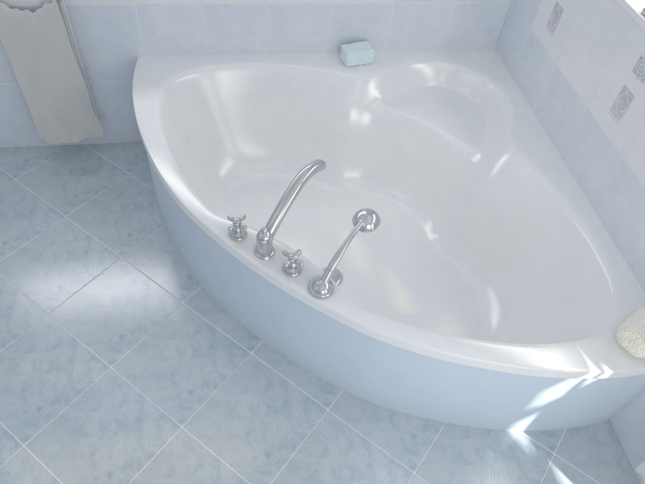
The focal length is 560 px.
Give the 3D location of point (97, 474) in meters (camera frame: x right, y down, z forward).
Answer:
(-0.67, 0.69, 1.67)

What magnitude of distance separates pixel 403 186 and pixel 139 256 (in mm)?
1132

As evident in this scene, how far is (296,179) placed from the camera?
1617mm

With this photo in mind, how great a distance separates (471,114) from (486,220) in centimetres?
49

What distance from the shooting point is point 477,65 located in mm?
2410

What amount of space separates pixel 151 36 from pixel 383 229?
3.97 ft

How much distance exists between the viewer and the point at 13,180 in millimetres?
2394

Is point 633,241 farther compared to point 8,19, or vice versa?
point 8,19

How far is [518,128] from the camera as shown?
7.06 ft

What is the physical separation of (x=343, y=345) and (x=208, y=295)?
2.13 ft

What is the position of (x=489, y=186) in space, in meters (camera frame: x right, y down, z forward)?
(0.63, -0.21, 2.11)

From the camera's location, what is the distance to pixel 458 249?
88.5 inches

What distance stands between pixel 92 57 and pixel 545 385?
2.04m

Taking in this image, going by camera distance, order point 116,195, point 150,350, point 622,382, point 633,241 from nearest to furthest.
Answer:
point 622,382
point 633,241
point 150,350
point 116,195

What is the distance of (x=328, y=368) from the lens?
1.84 meters

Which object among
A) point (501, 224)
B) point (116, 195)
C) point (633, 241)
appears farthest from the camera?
point (116, 195)

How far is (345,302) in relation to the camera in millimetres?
1585

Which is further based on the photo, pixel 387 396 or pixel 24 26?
pixel 24 26

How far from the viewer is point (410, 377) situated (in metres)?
1.67

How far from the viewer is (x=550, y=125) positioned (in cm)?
211

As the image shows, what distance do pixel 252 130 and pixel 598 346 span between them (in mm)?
1586

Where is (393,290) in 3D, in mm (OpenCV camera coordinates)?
(272, 185, 2145)

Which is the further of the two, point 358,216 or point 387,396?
point 387,396
